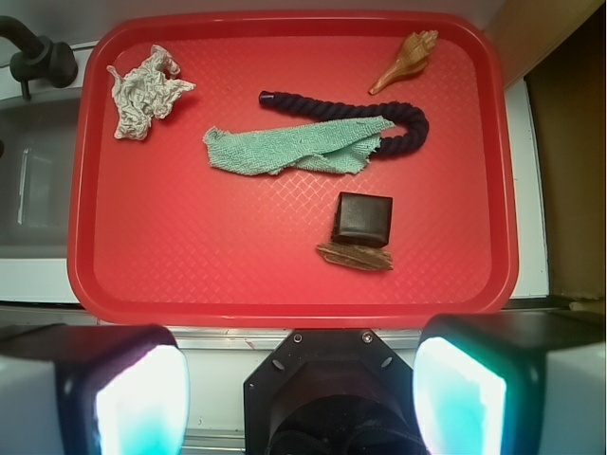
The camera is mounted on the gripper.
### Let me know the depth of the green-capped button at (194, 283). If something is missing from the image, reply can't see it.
can't see it

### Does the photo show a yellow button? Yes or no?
No

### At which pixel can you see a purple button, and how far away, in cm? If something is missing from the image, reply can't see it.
can't see it

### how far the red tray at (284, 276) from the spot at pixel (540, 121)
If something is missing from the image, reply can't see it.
Approximately 30.9 cm

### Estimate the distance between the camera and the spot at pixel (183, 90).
Approximately 30.1 cm

